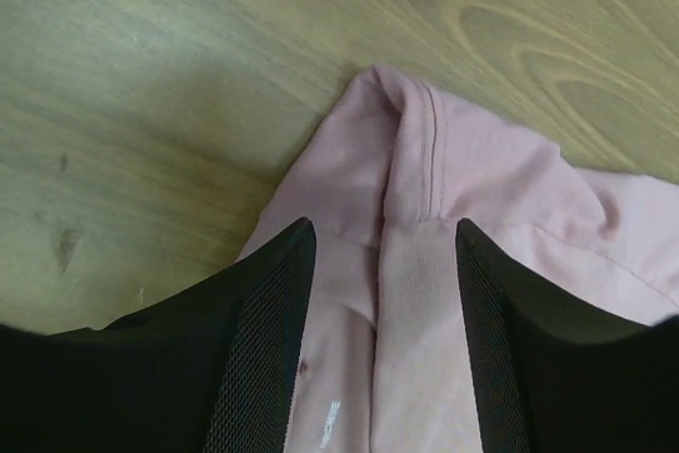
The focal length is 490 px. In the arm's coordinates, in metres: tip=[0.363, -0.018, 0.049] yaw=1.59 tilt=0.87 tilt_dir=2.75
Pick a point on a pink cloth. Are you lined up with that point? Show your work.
Pink cloth: at (407, 158)
Where the gripper would land if it went straight down: (355, 217)
Gap right in the picture ≈ 0.017 m
Gap up in the picture ≈ 0.020 m
Picture right, in the arm's axes = (cos(yaw), sin(yaw)) = (cos(1.59), sin(1.59)) = (-0.019, 1.000)
Picture up, in the arm's axes = (-sin(yaw), cos(yaw)) = (-1.000, -0.019)
Move = gap right × picture right + gap up × picture up = 0.017 × (-0.019, 1.000) + 0.020 × (-1.000, -0.019) = (-0.020, 0.017) m
Goal = tip + move = (0.363, -0.018) + (-0.020, 0.017) = (0.343, -0.001) m
Distance to move = √((-0.020)² + 0.017²) = 0.026 m
Lined up (within 0.02 m)? 0.026 ≥ 0.02, so no
